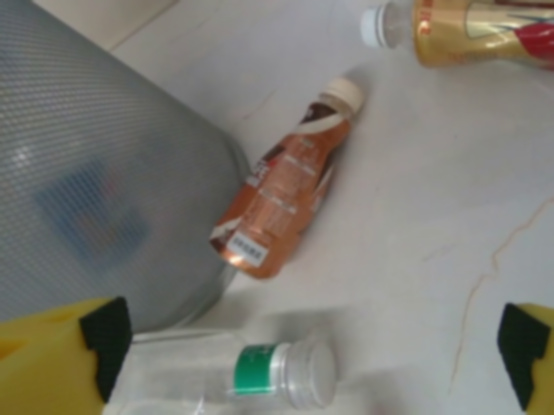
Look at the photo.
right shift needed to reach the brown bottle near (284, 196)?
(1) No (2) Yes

(1) No

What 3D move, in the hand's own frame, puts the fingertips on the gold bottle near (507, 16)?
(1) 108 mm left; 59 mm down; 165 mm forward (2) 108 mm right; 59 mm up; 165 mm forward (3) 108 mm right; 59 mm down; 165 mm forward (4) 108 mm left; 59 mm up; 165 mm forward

(2) 108 mm right; 59 mm up; 165 mm forward

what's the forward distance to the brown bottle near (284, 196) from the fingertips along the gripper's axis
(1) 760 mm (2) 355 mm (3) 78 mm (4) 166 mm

(4) 166 mm

